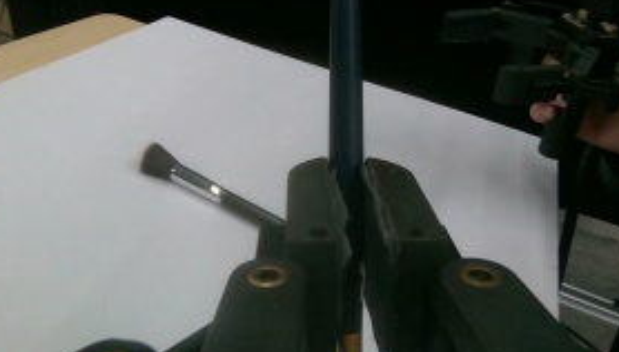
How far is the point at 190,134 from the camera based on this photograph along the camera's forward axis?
0.414m

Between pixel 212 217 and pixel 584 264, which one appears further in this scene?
pixel 584 264

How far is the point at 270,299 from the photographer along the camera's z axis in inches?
2.49

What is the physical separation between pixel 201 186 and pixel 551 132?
0.281 metres

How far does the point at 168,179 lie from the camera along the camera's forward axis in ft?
1.184

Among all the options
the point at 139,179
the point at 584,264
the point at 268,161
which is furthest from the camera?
the point at 584,264

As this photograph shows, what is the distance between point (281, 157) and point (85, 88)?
20.2 centimetres

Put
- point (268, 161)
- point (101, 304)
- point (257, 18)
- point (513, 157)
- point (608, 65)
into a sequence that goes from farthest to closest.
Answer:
point (257, 18) → point (513, 157) → point (268, 161) → point (608, 65) → point (101, 304)

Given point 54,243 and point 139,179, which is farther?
point 139,179

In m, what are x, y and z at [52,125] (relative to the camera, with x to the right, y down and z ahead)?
(-0.212, -0.041, 0.390)

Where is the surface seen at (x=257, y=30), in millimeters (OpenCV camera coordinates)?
(-138, -383, 1253)

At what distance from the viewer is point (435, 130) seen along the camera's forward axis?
50.1 centimetres

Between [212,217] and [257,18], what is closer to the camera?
[212,217]

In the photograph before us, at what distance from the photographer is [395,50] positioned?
112.5 cm

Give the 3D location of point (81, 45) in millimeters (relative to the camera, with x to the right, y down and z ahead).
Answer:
(-271, -155, 560)

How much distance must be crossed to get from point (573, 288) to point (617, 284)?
0.151 m

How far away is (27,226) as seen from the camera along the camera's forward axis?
0.300 metres

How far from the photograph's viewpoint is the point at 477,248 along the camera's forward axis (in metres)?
0.364

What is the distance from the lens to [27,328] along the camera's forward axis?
0.246 meters

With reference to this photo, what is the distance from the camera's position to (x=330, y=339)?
2.96 inches

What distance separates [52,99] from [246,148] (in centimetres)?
18.1

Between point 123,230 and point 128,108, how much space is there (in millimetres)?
160

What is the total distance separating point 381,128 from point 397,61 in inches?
27.52
